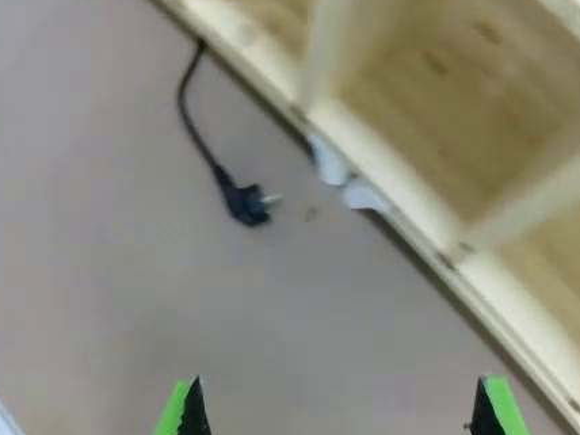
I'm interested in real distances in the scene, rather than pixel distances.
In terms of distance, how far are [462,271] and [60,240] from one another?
0.380 metres

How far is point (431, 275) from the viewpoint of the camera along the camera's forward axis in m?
0.475

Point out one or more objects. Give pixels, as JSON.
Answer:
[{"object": "cable", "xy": [190, 126]}]

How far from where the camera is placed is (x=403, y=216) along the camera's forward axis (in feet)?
1.395

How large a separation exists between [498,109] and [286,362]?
1.087ft

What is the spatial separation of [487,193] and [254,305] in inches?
9.60

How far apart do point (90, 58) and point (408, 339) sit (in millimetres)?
464

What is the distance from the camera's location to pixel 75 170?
47.2cm

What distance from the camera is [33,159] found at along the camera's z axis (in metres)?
0.471

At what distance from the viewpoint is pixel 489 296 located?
0.402m

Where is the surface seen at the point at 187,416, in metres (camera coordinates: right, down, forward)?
(-0.028, 0.052, 0.119)

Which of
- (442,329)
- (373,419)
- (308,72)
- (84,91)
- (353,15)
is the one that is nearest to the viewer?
(353,15)

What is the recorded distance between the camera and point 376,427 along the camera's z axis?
42.1 cm

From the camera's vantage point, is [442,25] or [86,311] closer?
[86,311]

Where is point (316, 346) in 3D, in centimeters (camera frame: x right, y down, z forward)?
(2.4, 11.9, 44.1)

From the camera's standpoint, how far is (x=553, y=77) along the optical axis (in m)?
0.411

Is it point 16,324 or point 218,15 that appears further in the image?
point 218,15

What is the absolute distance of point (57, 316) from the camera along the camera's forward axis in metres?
0.421
